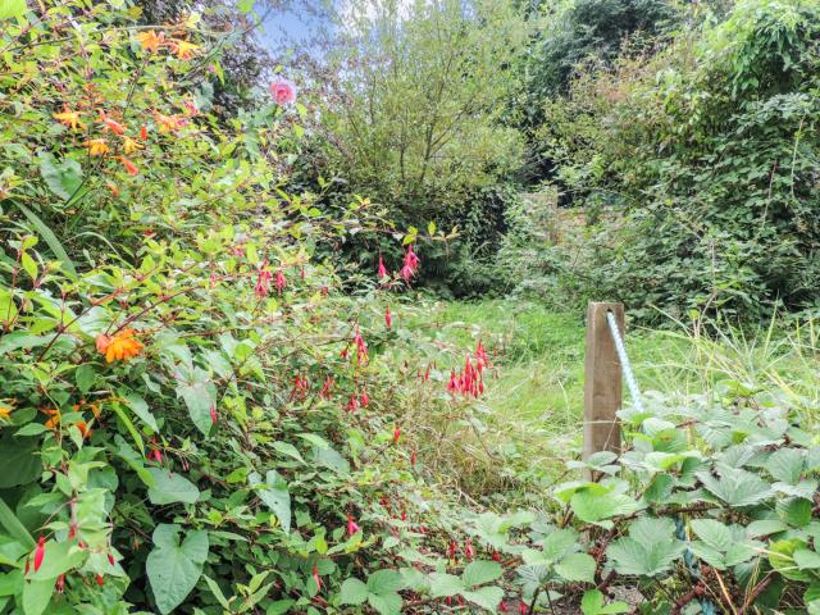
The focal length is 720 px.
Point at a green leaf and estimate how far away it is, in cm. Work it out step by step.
Position in the image: (646, 549)
Endpoints: (611, 561), (674, 537)
Size in the image = sqrt((674 - 611)^2 + (561 - 537)^2) = 67 px
True size: about 11.7 cm
Depth = focal length * true size / size in the image = 720 * 11.7 / 67 = 125.7 cm
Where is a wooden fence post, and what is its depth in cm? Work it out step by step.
Position in the image: (602, 381)
Endpoints: (601, 450), (604, 304)
Size in the image = sqrt((604 - 601)^2 + (450 - 304)^2) = 146 px
True size: about 38.7 cm
Depth = focal length * true size / size in the image = 720 * 38.7 / 146 = 190.8 cm
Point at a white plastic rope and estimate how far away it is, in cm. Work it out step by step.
Position in the image: (625, 363)
Endpoints: (607, 311), (641, 411)
Size in the image = sqrt((641 - 607)^2 + (411 - 311)^2) = 106 px
True size: about 23.5 cm
Depth = focal length * true size / size in the image = 720 * 23.5 / 106 = 159.6 cm
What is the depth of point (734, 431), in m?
1.426
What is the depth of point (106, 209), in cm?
165.9
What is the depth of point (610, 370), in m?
1.922
